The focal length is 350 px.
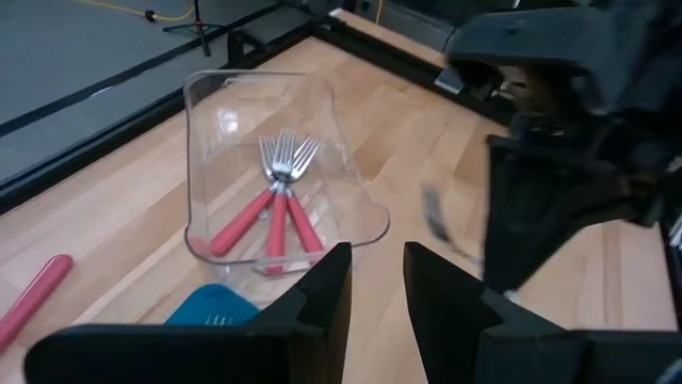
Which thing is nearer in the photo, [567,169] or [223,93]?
[567,169]

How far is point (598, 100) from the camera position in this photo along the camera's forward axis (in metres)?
0.115

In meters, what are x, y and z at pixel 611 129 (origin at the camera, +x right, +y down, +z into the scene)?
(0.113, -0.028, 0.145)

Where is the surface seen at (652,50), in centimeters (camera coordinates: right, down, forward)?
(13.3, -6.2, 14.8)

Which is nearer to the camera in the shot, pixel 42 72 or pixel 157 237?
pixel 157 237

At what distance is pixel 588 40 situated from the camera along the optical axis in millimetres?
102

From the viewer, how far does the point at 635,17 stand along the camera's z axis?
0.150 meters

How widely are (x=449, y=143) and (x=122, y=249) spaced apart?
0.482m

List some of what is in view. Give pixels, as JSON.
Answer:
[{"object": "clear plastic tray", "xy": [268, 160]}]

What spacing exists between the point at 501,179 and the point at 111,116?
75.16 inches

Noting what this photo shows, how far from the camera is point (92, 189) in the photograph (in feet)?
1.262

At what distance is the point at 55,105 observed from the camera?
1.614 metres

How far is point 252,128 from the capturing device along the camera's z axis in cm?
49.8

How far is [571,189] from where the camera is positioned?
0.154 metres

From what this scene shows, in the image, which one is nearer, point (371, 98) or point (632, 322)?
point (632, 322)

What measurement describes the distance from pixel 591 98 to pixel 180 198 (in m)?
0.398

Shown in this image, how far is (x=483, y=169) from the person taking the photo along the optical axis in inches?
21.70

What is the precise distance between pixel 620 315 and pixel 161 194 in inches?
22.55
